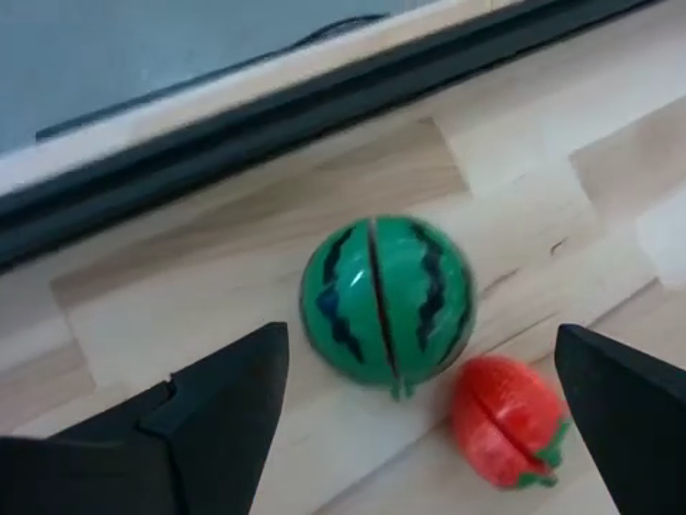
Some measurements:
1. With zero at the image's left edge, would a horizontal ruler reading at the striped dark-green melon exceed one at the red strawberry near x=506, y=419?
no
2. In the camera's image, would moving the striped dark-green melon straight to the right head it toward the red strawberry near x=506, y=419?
yes
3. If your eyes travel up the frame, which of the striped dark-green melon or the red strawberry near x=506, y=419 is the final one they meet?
the striped dark-green melon
